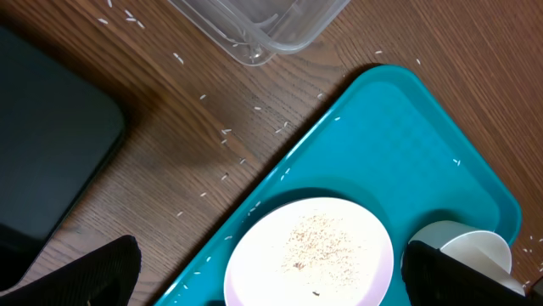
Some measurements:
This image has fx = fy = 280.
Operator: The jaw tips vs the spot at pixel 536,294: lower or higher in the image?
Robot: Higher.
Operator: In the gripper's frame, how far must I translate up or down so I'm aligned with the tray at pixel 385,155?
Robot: 6.0 cm down.
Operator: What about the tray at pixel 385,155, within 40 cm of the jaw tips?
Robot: Yes.
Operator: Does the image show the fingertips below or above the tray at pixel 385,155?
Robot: Below.
